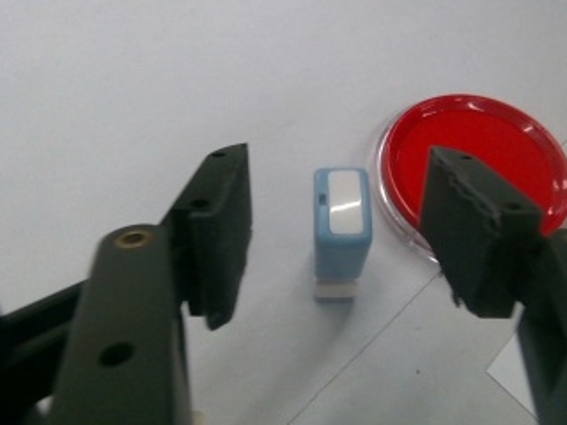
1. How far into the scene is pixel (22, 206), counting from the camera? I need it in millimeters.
I'd say 171 mm.
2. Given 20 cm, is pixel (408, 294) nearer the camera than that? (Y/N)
Y
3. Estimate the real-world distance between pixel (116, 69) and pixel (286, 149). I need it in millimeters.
It's about 102 mm.
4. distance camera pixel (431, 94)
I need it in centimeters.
19 cm from the camera.
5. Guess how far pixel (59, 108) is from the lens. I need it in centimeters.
It's about 19 cm away.
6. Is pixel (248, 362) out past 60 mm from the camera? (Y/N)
Y
